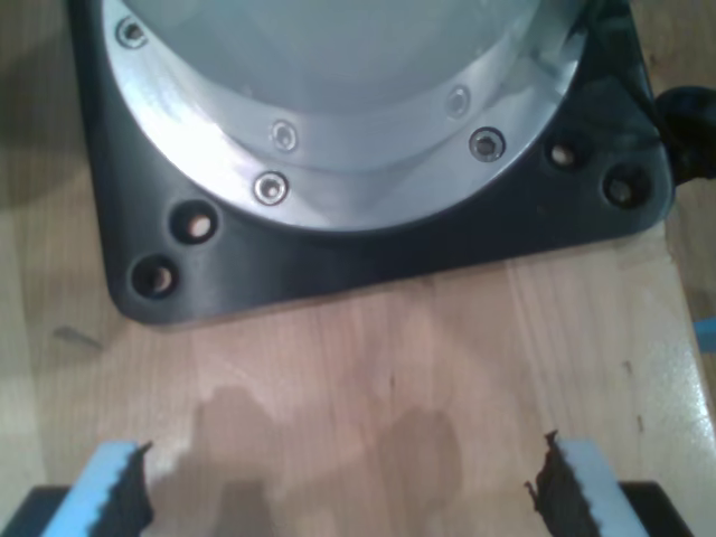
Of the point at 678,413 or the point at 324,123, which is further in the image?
the point at 678,413

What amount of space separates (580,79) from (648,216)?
0.039 m

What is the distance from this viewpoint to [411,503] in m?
0.172

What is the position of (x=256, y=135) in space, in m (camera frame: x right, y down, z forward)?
(-0.019, -0.026, 0.128)

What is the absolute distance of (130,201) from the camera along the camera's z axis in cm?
17.9

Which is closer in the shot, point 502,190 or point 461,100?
point 461,100

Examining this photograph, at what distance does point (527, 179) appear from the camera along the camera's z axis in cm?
16.8

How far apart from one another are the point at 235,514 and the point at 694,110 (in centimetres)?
15.3

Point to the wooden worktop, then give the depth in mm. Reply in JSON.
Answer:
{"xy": [380, 358], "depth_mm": 177}

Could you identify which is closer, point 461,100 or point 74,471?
point 461,100

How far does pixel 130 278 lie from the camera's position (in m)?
0.177

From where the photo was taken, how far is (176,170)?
0.583ft

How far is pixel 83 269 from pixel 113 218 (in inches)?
0.66

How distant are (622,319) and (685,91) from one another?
5.9 centimetres

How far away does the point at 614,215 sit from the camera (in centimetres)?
17.4

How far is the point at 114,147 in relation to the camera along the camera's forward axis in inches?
7.09

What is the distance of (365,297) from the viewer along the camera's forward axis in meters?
0.179

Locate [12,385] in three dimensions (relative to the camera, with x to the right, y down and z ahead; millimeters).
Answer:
(-91, 29, 180)
